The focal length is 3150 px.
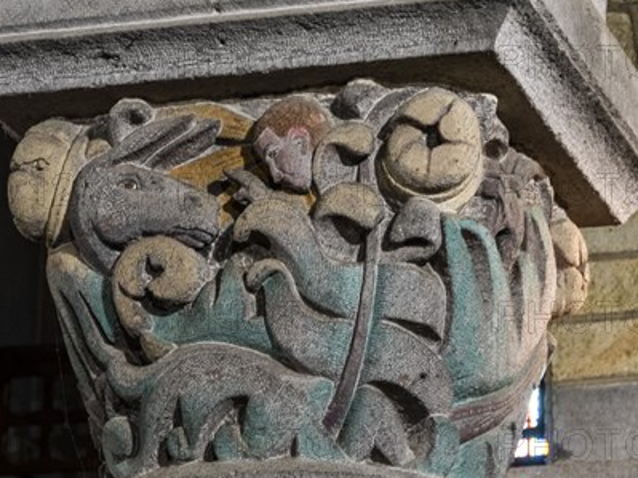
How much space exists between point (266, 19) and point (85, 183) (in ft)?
0.88

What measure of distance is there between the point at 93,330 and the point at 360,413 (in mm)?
350

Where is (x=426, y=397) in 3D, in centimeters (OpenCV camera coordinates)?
(11, 16, 315)

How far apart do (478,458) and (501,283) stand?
18 centimetres

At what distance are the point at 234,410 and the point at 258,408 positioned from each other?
0.12ft

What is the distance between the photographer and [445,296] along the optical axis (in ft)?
10.5

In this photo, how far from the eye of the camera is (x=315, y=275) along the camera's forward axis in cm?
316

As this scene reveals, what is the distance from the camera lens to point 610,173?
378 centimetres

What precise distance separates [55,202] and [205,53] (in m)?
0.23

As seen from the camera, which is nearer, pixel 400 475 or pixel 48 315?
pixel 400 475

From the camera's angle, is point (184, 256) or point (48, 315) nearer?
point (184, 256)

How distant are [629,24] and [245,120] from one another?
9.71ft

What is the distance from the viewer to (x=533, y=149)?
3.58 metres

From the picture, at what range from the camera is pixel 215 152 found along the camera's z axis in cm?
337

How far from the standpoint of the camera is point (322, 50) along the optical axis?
330cm

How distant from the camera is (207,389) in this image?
3.14 metres

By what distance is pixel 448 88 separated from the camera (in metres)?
3.34

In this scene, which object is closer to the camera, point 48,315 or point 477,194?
point 477,194

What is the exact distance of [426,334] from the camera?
3183mm

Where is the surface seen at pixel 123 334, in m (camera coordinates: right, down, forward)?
(-0.20, 0.10, 3.28)

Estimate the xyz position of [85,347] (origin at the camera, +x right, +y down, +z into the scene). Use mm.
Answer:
(-248, 115, 3344)
